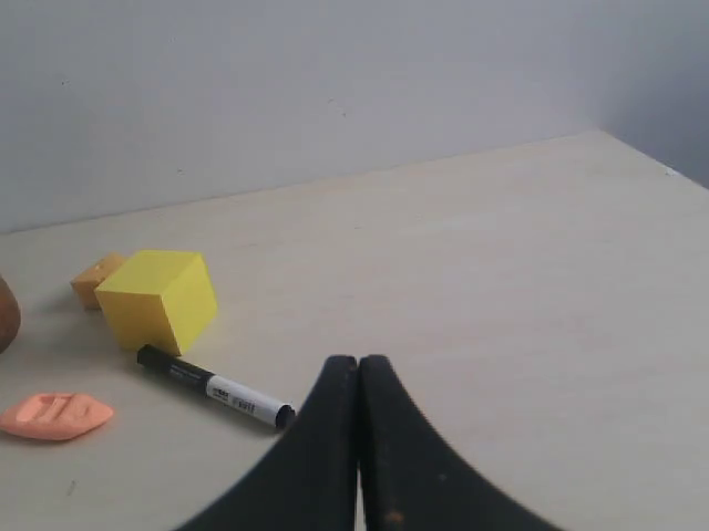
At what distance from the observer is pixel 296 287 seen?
497mm

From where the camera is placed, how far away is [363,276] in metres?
0.499

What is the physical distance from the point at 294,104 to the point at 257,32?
3.46 inches

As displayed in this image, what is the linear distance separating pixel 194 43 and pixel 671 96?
60.4 centimetres

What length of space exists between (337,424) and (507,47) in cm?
65.0

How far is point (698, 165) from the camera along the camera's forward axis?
2.585ft

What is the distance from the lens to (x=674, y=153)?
771 mm

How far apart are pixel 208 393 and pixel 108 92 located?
391mm

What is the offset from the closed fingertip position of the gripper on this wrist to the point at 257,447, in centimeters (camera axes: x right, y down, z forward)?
(-6.1, 9.4, 22.5)

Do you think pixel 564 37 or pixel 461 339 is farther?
pixel 564 37

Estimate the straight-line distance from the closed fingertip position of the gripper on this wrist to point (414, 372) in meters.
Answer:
0.273

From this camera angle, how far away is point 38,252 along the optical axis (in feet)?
2.021

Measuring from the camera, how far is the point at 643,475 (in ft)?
0.978

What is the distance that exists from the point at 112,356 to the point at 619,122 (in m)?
0.668

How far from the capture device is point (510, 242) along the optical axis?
0.520 meters

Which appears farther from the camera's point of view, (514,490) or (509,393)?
(509,393)

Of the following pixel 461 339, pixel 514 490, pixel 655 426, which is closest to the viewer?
pixel 514 490

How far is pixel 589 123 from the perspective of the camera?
0.725m

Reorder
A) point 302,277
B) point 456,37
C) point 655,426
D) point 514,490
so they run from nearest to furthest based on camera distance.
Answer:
point 514,490, point 655,426, point 302,277, point 456,37

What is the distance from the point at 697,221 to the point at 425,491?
0.545 m

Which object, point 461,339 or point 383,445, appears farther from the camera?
point 461,339

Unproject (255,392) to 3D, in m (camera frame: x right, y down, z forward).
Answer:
(-0.065, 0.100, 0.368)

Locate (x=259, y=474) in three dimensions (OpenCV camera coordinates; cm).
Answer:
(-1.2, 3.1, 7.3)

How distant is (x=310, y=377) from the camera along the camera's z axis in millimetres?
393

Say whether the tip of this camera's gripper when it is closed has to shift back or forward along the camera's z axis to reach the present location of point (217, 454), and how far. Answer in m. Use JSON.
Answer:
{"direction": "forward", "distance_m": 0.224}

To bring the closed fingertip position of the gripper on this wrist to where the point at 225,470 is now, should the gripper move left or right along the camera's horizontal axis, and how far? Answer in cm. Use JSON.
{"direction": "left", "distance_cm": 7.9}

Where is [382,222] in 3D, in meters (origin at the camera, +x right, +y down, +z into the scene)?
(0.032, -0.023, 0.583)
